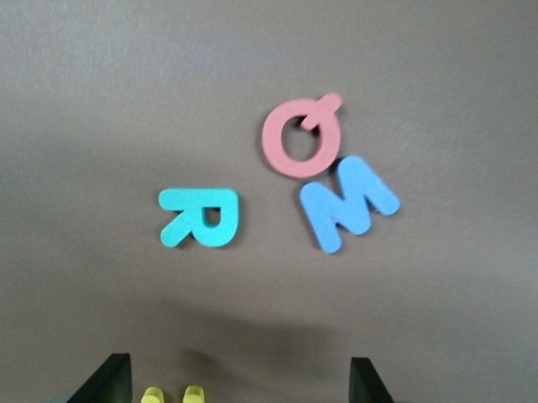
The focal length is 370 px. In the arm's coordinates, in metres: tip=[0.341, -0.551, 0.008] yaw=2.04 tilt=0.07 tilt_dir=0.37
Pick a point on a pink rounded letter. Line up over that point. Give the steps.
Pink rounded letter: at (317, 112)
Where the gripper would land: (243, 358)
Offset right in the picture: about 0.034 m
Offset up in the picture: about 0.112 m
Picture right, in the arm's axes = (cos(yaw), sin(yaw)) = (cos(2.04), sin(2.04)) = (-0.452, 0.892)
Picture up, in the arm's axes = (-sin(yaw), cos(yaw)) = (-0.892, -0.452)
Move = offset right * picture right + offset up * picture up = 0.034 * (-0.452, 0.892) + 0.112 * (-0.892, -0.452) = (-0.115, -0.020) m
Target = tip + move = (0.341, -0.551) + (-0.115, -0.020) = (0.226, -0.571) m
Length of the move = sqrt((-0.115)^2 + (-0.020)^2) = 0.117 m
Already lined up (within 0.02 m)? 0.117 >= 0.02, so no
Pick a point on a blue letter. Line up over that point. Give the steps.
Blue letter: at (326, 210)
Where the gripper would land: (243, 358)
Offset right in the picture: about 0.038 m
Offset up in the picture: about 0.072 m
Picture right, in the arm's axes = (cos(yaw), sin(yaw)) = (cos(2.04), sin(2.04)) = (-0.452, 0.892)
Picture up, in the arm's axes = (-sin(yaw), cos(yaw)) = (-0.892, -0.452)
Move = offset right * picture right + offset up * picture up = 0.038 * (-0.452, 0.892) + 0.072 * (-0.892, -0.452) = (-0.081, 0.001) m
Target = tip + move = (0.341, -0.551) + (-0.081, 0.001) = (0.260, -0.550) m
Length of the move = sqrt((-0.081)^2 + 0.001^2) = 0.081 m
Already lined up (within 0.02 m)? 0.081 >= 0.02, so no
